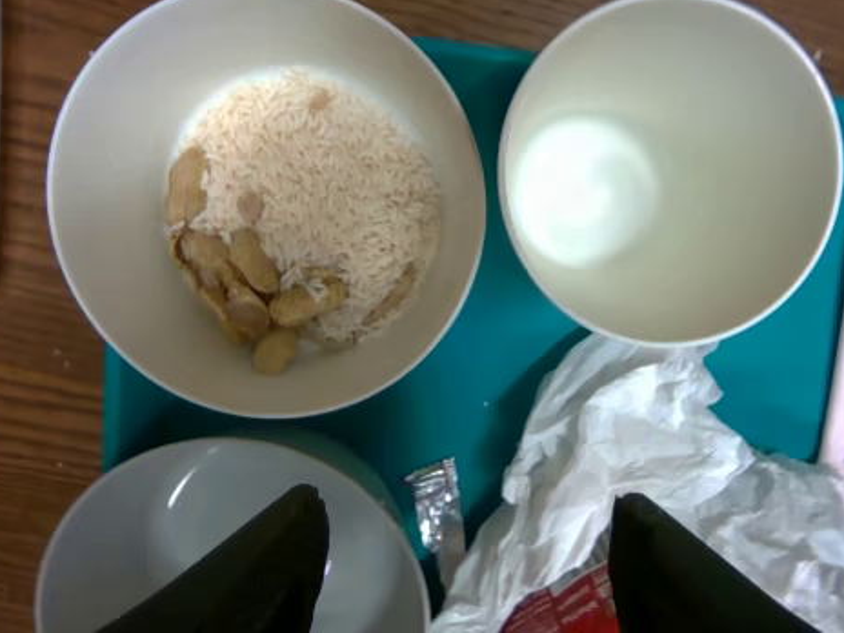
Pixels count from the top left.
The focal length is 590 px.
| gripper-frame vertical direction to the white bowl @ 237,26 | Up. |
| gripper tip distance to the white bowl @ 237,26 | 0.15 meters. |
